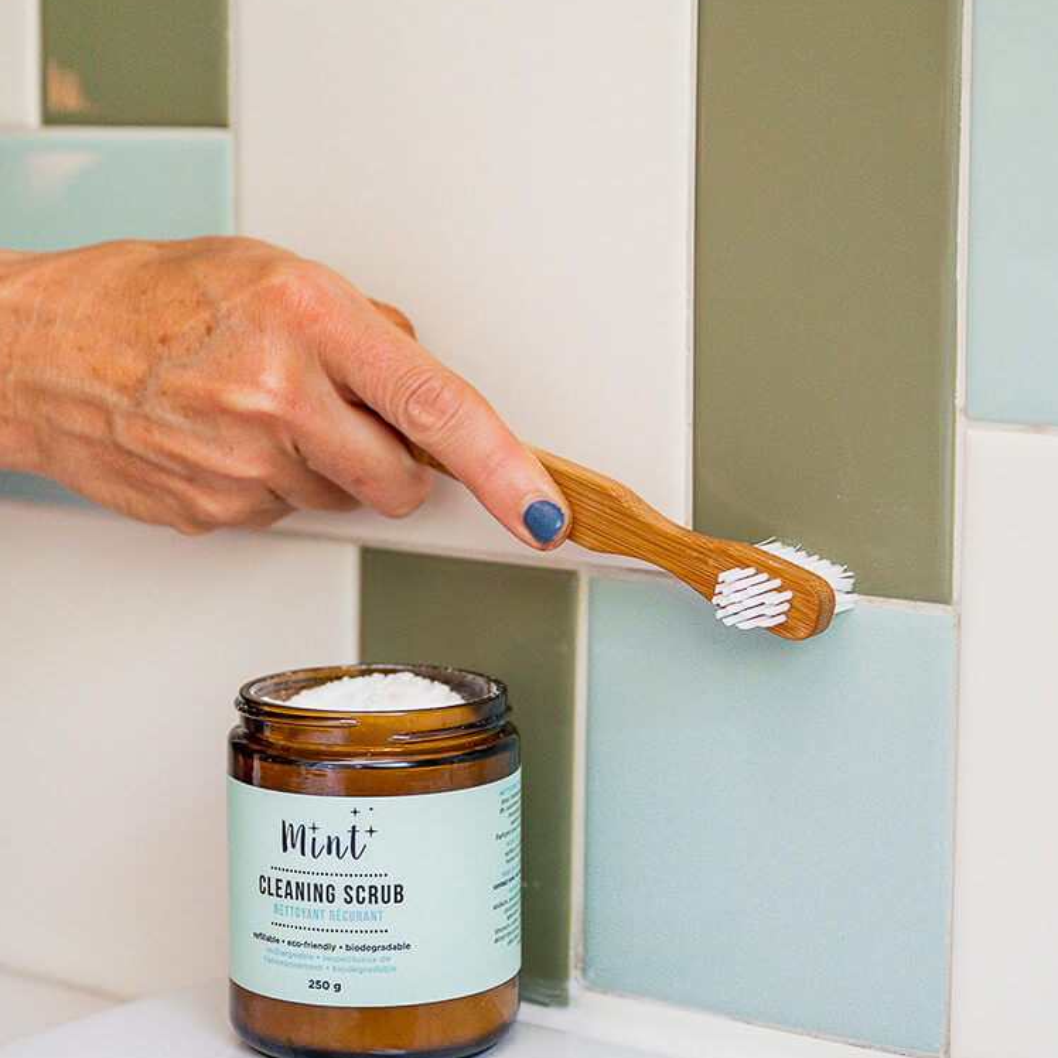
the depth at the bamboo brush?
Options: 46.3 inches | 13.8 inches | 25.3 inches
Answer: 25.3 inches
